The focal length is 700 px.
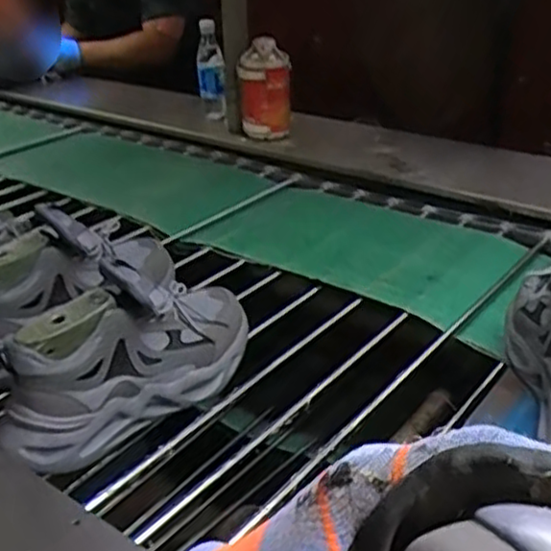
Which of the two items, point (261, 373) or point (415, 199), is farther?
point (415, 199)

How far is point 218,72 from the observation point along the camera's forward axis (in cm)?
150.9

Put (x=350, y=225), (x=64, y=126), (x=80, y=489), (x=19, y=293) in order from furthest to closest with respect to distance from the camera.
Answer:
(x=64, y=126)
(x=350, y=225)
(x=19, y=293)
(x=80, y=489)

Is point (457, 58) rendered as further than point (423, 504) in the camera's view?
Yes

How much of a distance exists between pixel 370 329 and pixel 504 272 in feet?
0.853

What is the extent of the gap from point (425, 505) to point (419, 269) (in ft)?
2.776

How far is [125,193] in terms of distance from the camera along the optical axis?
144.1 centimetres

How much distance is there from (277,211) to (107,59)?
3.108ft

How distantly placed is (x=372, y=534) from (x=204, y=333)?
60.6 cm

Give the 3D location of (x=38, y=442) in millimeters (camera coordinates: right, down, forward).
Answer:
(-231, 163, 690)

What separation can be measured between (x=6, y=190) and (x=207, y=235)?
1.444 feet

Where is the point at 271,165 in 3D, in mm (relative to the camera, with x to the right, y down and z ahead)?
(-8, -215, 1384)

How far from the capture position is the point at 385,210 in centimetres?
122.5

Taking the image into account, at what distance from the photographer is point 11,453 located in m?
0.683

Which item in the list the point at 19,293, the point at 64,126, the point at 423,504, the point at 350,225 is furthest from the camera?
the point at 64,126

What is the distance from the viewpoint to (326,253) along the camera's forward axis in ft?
3.570

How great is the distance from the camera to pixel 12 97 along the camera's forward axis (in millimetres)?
1842

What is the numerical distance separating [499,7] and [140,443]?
4.010 feet

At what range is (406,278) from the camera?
1.001 m

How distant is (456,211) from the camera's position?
118.5 centimetres

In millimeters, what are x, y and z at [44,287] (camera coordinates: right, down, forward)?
(-266, 14, 820)

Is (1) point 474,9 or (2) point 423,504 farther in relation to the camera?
(1) point 474,9

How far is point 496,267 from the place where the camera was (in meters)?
1.026
